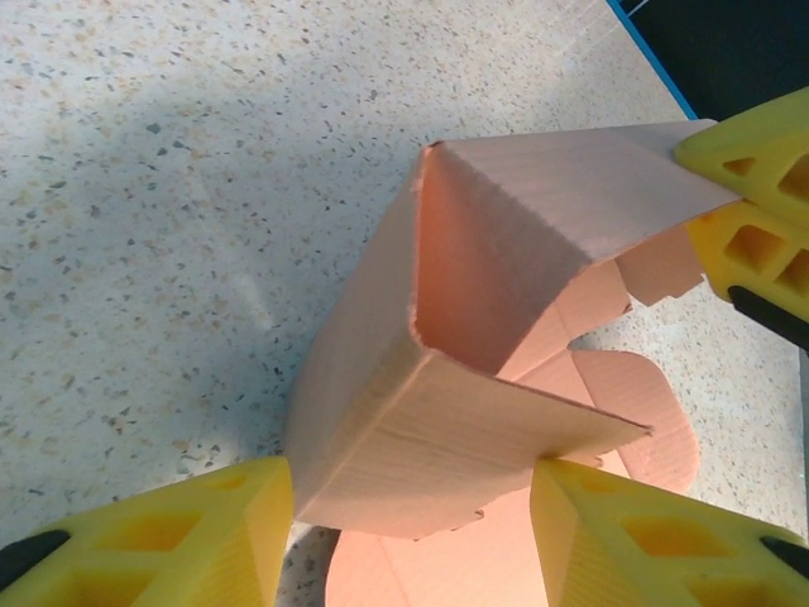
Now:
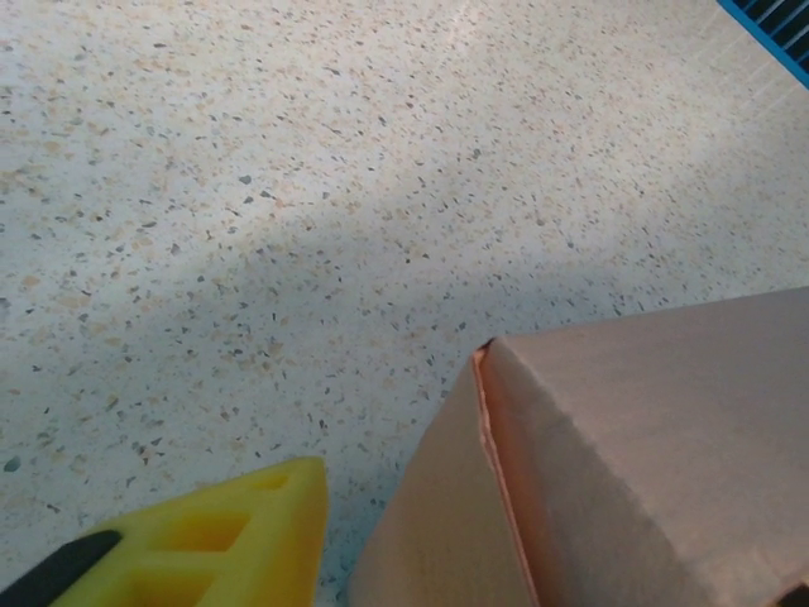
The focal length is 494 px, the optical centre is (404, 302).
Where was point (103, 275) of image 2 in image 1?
[19, 246]
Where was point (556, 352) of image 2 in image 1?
moved
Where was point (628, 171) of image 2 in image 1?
[500, 110]
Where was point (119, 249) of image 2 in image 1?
[30, 215]
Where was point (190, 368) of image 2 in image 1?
[141, 335]
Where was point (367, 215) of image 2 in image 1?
[283, 163]
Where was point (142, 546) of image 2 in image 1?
on the gripper
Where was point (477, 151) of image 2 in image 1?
[374, 91]
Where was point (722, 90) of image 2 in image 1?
[567, 29]
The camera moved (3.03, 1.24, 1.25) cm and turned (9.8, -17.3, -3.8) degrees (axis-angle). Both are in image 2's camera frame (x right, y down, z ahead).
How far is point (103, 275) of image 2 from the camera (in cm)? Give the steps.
In image 1: (19, 246)
Lens distortion: small
With the camera's turn undone = (19, 246) rotated by (-9.8, 17.3, 3.8) degrees = (221, 317)
Parallax in x = 221 - 103 = 118 px
Pixels from centre = 221 - 404 = -183 px
Depth = (focal length * move right - pixels from centre * move ahead) / parallax = (494 * 3.03 - (-183) * 1.25) / 118 = (1496.82 - (-228.75)) / 118 = 1725.57 / 118 = 14.6 cm
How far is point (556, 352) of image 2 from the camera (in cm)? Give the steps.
In image 1: it moved, so can't triangulate
Depth: about 7.1 cm
